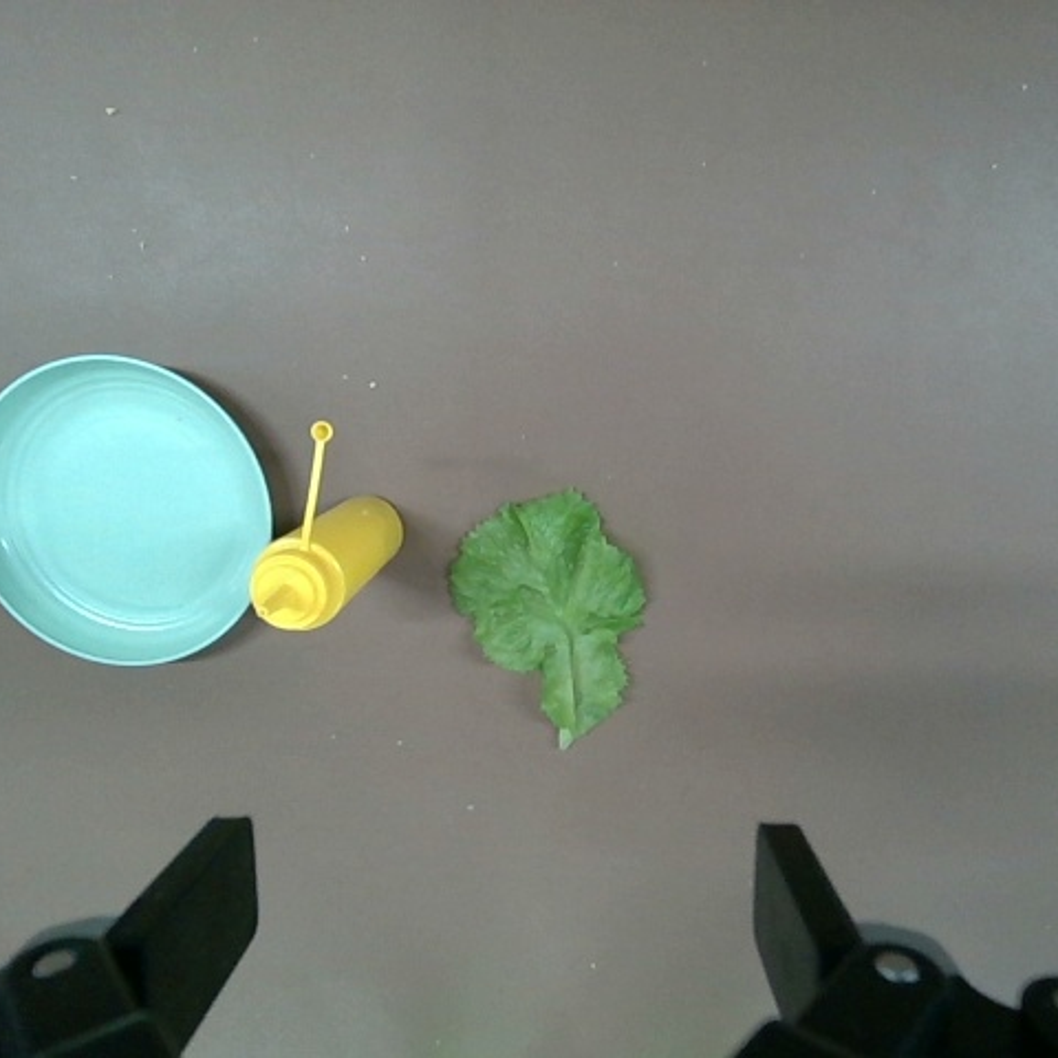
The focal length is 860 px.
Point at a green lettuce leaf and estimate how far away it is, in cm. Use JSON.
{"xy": [547, 594], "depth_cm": 55.0}
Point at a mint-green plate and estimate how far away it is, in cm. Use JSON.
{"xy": [115, 497], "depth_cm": 55.2}
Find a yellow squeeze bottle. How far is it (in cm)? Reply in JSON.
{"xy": [316, 567], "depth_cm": 40.8}
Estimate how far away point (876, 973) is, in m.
0.102
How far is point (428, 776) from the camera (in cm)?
59.1
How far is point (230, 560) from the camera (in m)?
0.553
